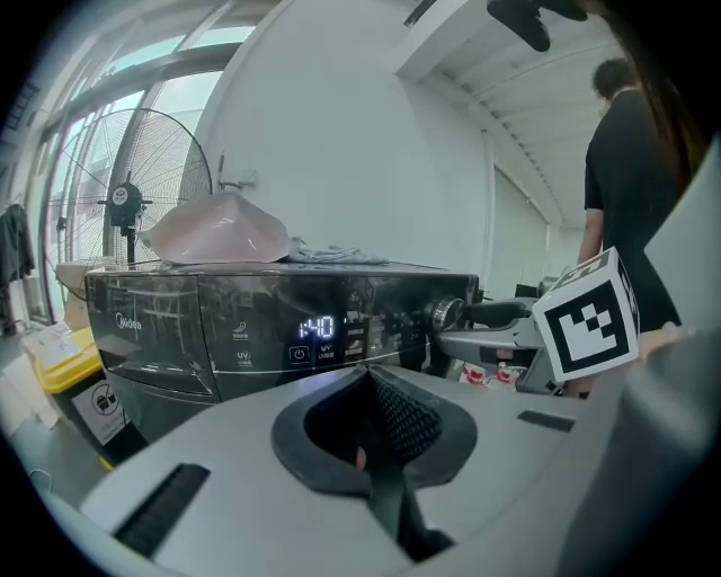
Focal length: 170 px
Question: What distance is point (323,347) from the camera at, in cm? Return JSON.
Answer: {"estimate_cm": 15.6}

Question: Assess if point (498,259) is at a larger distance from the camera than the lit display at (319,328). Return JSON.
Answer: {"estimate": true}

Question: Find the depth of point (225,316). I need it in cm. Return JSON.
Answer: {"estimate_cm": 11.9}

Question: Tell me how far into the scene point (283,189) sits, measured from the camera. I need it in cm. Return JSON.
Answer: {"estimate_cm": 73.1}

